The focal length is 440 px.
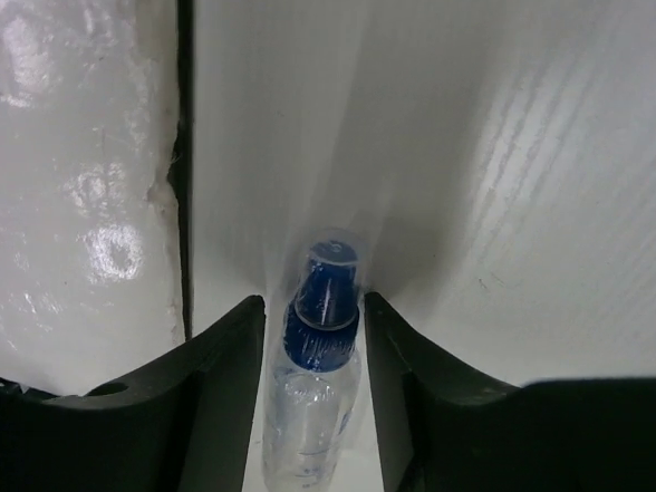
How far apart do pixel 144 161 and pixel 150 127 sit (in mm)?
12

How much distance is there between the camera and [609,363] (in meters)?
0.144

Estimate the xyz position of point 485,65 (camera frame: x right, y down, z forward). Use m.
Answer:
(0.036, -0.042, 0.101)

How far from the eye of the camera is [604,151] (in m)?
0.106

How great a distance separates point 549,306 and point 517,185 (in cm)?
4.4

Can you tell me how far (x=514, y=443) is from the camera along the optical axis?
35 mm

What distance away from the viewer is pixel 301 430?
15.0 centimetres

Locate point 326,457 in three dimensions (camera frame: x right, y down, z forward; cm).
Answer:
(-0.1, 7.8, 16.2)

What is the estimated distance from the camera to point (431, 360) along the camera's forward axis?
87 millimetres

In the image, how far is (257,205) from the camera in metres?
0.137

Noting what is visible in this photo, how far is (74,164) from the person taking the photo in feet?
0.455

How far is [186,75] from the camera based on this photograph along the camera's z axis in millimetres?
117

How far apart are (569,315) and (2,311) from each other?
0.750ft

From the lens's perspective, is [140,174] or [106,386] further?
[140,174]

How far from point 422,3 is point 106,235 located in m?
0.124

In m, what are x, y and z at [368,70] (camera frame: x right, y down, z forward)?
(0.010, -0.043, 0.107)

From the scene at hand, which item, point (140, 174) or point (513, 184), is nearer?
point (513, 184)

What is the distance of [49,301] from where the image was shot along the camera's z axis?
18.3cm

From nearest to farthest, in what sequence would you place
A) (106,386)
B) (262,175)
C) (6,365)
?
(106,386) < (262,175) < (6,365)

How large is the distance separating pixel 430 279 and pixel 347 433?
0.098m

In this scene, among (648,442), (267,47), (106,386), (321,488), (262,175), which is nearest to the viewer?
(648,442)

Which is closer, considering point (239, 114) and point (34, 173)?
point (239, 114)

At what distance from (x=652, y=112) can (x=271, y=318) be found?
5.09 inches
